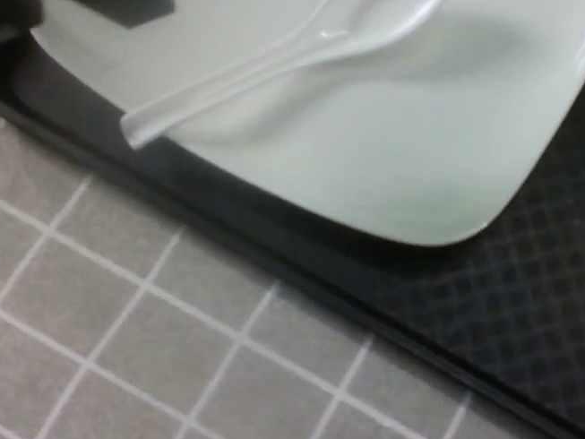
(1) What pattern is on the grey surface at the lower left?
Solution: A grid of pale lines
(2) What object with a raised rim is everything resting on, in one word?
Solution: Tray
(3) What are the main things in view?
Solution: A spoon, a plate, a black tray and a tiled surface
(4) please estimate depth for pixel (23, 339)
I need it in m.
Solution: about 0.361 m
